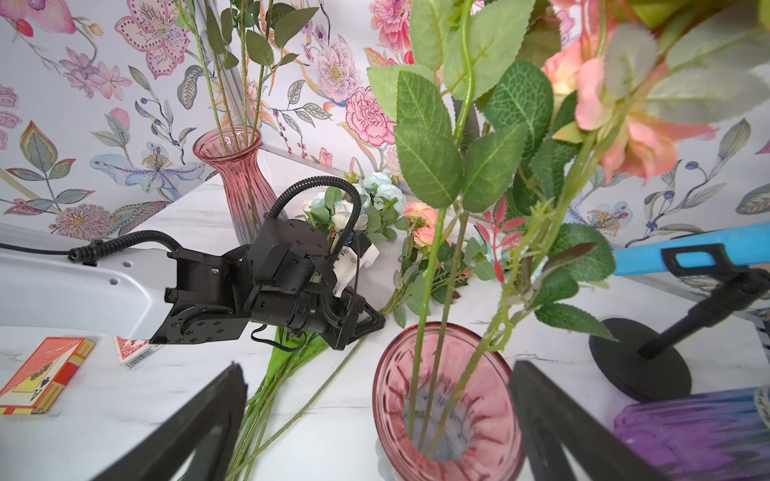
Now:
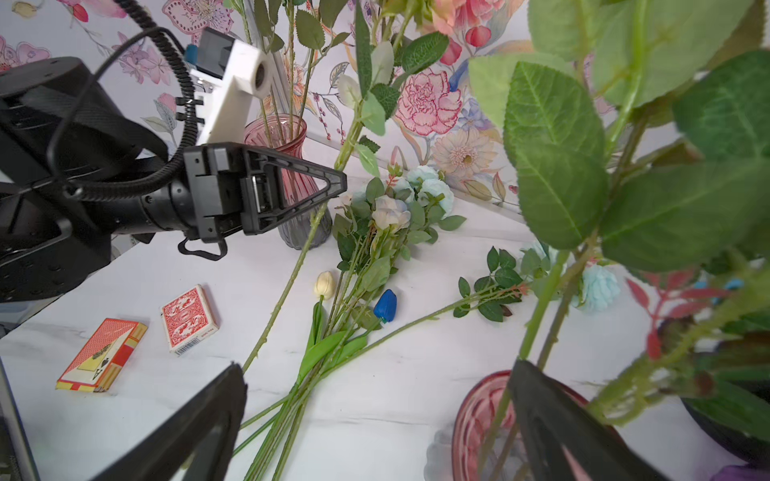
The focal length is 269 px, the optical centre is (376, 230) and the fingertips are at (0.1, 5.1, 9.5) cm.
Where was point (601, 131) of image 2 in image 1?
[448, 116]
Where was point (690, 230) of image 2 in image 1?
[493, 176]
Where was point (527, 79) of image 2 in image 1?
[406, 83]
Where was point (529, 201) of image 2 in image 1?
[408, 171]
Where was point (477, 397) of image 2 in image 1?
[400, 350]
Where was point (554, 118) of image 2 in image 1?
[424, 110]
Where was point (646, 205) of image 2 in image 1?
[475, 165]
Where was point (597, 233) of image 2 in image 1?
[460, 194]
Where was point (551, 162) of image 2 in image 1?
[417, 139]
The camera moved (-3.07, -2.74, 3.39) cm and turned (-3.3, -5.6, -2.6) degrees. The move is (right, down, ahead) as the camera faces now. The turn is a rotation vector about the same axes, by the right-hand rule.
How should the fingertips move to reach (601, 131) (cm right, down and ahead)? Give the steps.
Same point in image 1: (448, 116)
Lens distortion: small
Corrected for the turn = (448, 116) rotated by (3.3, 5.6, 2.6) degrees = (485, 97)
Shift in x = 485 - 601 = -116 px
Pixels from centre = 485 - 376 = 109 px
Depth = (focal length · move right - pixels from centre · move ahead) / shift = (269 · (-3.07) - 109 · 3.39) / (-116) = (-825.83 - 369.51) / (-116) = -1195.34 / (-116) = 10.3 cm
Right of the camera ≈ 8.7 cm
Down from the camera ≈ -3.5 cm
Offset = (right, down, depth) - fingertips = (8.7, -3.5, 10.3) - (0.1, 5.1, 9.5) = (8.6, -8.6, 0.8) cm
Between the fingers? no
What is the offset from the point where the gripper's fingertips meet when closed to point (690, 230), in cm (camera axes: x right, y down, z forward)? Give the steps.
Same point in image 1: (493, 176)
Lens distortion: small
Corrected for the turn = (493, 176) rotated by (3.3, 5.6, 2.6) degrees = (530, 163)
Shift in x = 530 - 690 = -160 px
Pixels from centre = 530 - 376 = 154 px
Depth = (focal length · move right - pixels from centre · move ahead) / shift = (269 · (-3.07) - 154 · 3.39) / (-160) = (-825.83 - 522.06) / (-160) = -1347.89 / (-160) = 8.4 cm
Right of the camera = (x - centre x) · depth / focal length = (690 - 376) · 8.4 / 269 = 9.8 cm
Down from the camera = (y - centre y) · depth / focal length = (230 - 230) · 8.4 / 269 = 0.0 cm
Offset = (right, down, depth) - fingertips = (9.8, 0.0, 8.4) - (0.1, 5.1, 9.5) = (9.7, -5.1, -1.1) cm
Between the fingers? no
